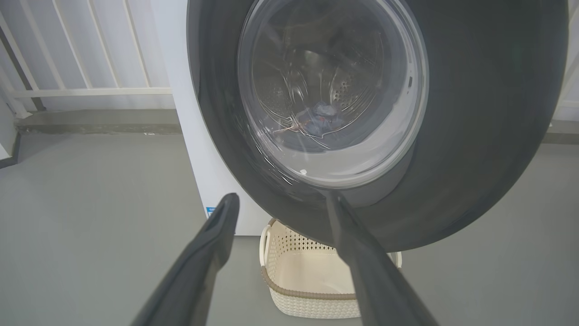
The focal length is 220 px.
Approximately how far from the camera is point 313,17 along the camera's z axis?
0.37m

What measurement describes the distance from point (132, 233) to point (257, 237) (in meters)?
0.39

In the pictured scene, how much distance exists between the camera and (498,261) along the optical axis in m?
0.57

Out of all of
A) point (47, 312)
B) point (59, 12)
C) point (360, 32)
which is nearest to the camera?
point (360, 32)

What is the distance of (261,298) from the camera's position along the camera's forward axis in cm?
51.4

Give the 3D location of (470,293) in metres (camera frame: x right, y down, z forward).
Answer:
(0.427, 0.315, 0.499)

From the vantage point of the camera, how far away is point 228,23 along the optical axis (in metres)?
0.34

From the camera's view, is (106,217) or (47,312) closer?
(47,312)

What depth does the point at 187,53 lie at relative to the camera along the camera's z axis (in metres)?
0.36

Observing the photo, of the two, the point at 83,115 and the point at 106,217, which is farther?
the point at 83,115

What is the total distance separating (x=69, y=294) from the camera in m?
0.51

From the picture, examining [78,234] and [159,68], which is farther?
[159,68]

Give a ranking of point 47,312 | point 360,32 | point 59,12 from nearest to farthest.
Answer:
1. point 360,32
2. point 47,312
3. point 59,12

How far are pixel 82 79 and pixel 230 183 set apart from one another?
108.3 centimetres

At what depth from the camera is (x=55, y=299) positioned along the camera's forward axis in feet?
1.62

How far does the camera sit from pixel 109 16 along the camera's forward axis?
0.88 metres

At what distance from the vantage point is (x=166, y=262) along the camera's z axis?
58.4 cm

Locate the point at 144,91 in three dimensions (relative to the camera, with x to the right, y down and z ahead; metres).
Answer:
(-0.703, -0.331, 1.067)

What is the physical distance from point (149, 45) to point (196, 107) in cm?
76.8

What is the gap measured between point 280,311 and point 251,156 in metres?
0.35

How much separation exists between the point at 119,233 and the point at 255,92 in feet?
2.06

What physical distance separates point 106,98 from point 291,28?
47.39 inches

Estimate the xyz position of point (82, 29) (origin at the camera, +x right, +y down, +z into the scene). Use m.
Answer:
(-0.898, -0.566, 0.909)
